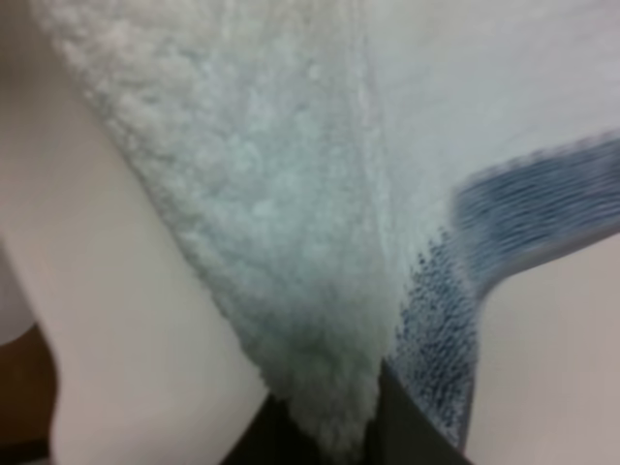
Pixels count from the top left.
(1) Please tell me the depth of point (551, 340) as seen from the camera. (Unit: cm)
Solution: 25.5
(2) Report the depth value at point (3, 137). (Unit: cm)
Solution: 21.6
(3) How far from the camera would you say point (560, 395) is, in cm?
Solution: 26.6
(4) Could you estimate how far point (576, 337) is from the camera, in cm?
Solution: 25.4
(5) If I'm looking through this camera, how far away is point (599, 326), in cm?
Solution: 25.2
